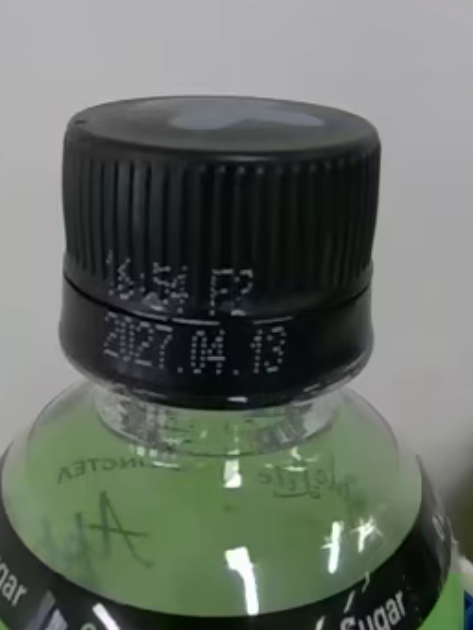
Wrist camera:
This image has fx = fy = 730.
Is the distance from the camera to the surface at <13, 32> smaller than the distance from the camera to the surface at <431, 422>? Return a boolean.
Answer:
true
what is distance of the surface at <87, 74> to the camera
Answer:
0.266 metres
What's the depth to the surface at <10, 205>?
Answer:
0.270 metres
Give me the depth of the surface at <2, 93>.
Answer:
0.260 metres
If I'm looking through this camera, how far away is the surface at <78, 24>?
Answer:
0.260 metres
